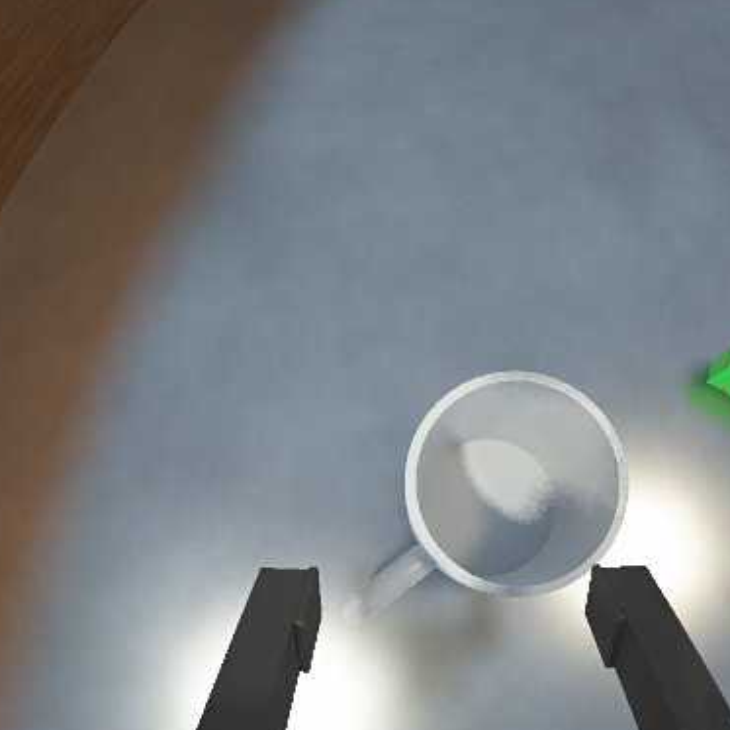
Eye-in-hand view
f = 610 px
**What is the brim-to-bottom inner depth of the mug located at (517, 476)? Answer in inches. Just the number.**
3

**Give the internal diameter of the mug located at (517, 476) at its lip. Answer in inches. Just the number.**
3

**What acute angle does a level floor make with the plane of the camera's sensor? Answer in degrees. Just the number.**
20

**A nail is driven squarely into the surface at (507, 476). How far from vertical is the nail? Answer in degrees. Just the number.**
0

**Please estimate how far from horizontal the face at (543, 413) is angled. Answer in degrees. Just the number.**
89

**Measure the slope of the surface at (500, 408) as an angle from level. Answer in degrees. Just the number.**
89

